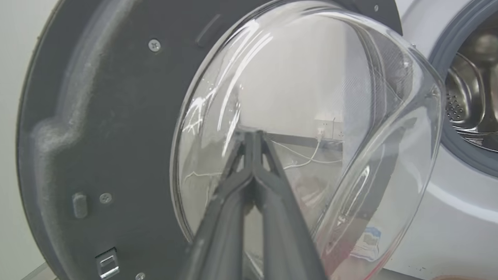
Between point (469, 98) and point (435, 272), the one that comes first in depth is point (435, 272).
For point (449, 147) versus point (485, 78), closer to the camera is point (449, 147).
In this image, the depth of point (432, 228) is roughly 502 millimeters.
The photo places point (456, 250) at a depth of 495 millimeters.
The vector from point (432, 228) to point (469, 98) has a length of 428 millimeters.
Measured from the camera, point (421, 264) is 553 millimeters away.
